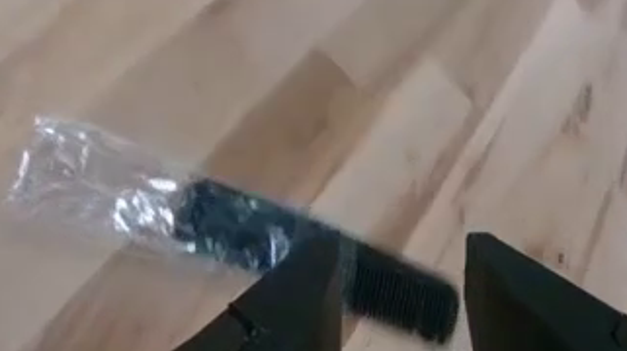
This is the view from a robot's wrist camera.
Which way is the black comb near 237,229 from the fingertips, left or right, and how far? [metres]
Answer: Estimate: 0.051 m to the left.
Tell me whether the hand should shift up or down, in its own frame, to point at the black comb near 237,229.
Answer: It's down.
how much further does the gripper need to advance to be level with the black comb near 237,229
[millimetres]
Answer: I'd say 119 mm.
